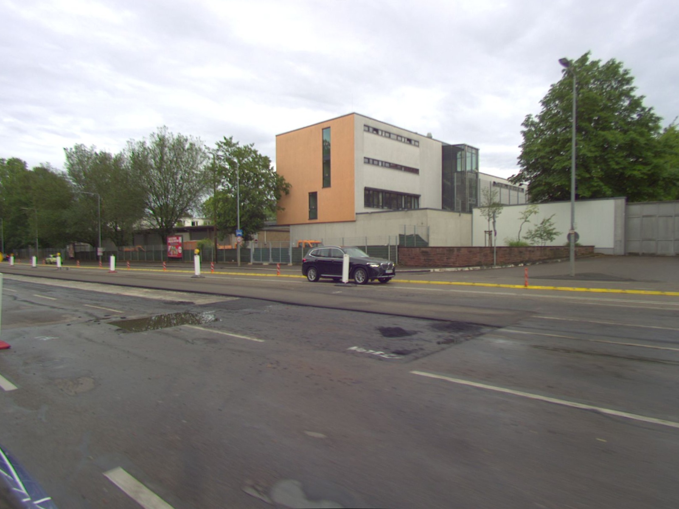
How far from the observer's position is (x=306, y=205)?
45436mm

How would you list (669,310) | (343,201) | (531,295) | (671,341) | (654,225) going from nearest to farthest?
1. (671,341)
2. (669,310)
3. (531,295)
4. (654,225)
5. (343,201)

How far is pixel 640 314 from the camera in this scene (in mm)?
9077

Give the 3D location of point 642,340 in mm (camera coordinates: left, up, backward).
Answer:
(-4904, -1357, -6804)

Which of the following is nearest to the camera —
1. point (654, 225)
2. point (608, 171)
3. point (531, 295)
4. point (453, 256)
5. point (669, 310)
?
point (669, 310)

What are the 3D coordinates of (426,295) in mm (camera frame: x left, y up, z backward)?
(-2807, -1270, -13627)

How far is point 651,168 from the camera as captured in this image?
33.3 meters

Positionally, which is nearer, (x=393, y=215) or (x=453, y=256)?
(x=453, y=256)

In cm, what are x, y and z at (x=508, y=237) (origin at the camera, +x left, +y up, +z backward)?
(-1544, 149, -3850)

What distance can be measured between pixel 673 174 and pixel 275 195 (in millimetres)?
36715

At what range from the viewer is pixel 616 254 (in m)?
32.6

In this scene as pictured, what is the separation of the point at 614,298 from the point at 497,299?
128 inches

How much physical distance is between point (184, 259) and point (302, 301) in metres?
43.7

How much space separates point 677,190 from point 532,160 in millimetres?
16137

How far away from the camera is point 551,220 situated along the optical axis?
35.8m

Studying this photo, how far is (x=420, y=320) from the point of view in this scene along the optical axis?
958 centimetres

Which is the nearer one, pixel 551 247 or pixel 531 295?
pixel 531 295

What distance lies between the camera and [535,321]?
29.2 feet

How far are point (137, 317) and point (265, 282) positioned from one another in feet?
34.6

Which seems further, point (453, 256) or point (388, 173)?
point (388, 173)

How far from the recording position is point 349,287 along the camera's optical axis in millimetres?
16709

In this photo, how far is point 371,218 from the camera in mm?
39397

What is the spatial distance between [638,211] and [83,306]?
119ft
